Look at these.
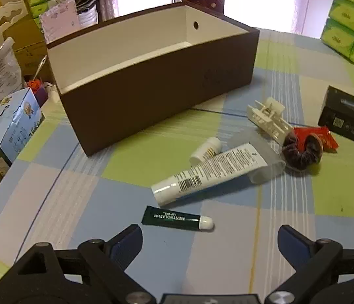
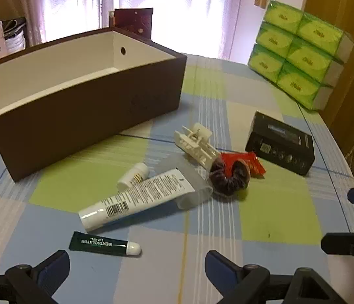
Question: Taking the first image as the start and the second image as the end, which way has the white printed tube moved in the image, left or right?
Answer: left

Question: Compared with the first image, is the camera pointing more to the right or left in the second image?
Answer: right

